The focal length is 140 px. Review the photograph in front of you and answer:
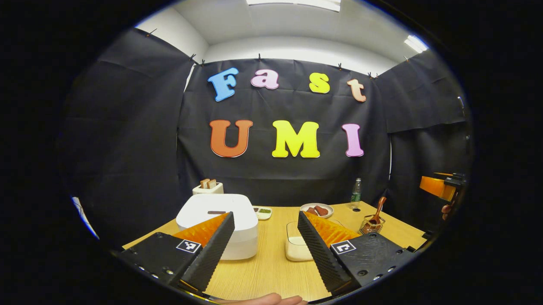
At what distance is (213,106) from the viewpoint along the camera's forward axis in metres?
0.918

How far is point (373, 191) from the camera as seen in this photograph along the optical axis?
0.788 metres

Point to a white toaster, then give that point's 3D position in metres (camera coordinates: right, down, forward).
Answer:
[208,188], at (-0.327, 0.211, 0.634)

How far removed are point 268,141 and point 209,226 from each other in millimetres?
834

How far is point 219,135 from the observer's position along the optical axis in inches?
35.73

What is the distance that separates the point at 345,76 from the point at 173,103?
1.459 m

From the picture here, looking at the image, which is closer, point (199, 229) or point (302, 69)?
point (199, 229)

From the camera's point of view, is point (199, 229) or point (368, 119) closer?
point (199, 229)

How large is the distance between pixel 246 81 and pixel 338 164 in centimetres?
98.6

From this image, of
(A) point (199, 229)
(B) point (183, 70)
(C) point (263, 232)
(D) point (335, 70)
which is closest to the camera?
(A) point (199, 229)

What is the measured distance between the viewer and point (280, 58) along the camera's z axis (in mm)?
940

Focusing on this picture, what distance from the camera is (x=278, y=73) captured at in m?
0.930

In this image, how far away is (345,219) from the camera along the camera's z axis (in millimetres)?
549

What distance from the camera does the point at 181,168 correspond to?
0.856 meters

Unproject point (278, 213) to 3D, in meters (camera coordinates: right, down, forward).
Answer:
(0.041, 0.387, 0.703)

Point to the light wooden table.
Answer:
(268,272)

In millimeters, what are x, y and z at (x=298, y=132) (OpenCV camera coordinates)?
(183, -158, 920)

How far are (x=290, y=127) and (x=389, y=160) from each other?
861mm

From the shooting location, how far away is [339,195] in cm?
83.9
